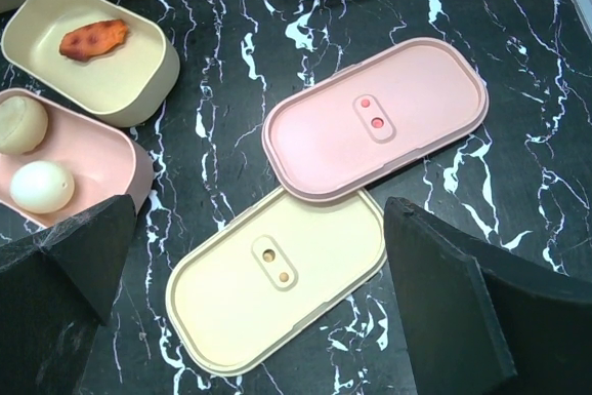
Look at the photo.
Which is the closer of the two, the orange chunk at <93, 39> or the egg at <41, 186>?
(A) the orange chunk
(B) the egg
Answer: B
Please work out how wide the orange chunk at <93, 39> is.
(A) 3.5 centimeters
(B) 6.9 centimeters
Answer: A
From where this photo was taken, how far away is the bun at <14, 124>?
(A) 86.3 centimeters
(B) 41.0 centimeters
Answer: B
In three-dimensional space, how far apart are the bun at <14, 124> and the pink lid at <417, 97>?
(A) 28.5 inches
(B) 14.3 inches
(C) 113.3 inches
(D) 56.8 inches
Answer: B
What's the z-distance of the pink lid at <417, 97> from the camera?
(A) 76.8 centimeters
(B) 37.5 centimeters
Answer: B
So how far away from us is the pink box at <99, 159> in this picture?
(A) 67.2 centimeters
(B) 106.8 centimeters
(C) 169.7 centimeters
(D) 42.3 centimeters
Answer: D
